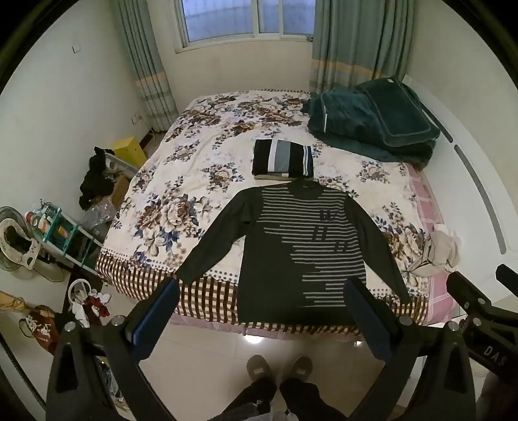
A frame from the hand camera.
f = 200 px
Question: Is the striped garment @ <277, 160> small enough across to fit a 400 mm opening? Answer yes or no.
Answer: yes

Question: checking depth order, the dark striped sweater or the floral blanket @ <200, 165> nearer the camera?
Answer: For the dark striped sweater versus the floral blanket, closer to the camera is the dark striped sweater.

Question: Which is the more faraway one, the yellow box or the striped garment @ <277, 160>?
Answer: When the yellow box and the striped garment @ <277, 160> are compared by camera distance, the farther is the yellow box.

